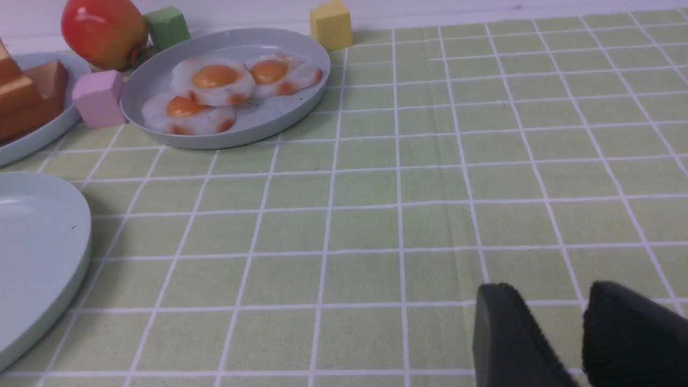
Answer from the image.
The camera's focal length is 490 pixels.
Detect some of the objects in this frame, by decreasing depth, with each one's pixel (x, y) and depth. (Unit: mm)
1. green block: [168, 27], 518 mm
2. yellow block: [330, 22], 488 mm
3. red apple: [108, 34], 468 mm
4. fried egg: [278, 73], 462 mm
5. fried egg: [211, 81], 436 mm
6. fried egg: [170, 113], 429 mm
7. gray plate: [266, 119], 422 mm
8. pink block: [95, 96], 418 mm
9. white plate: [25, 146], 405 mm
10. white plate: [45, 222], 349 mm

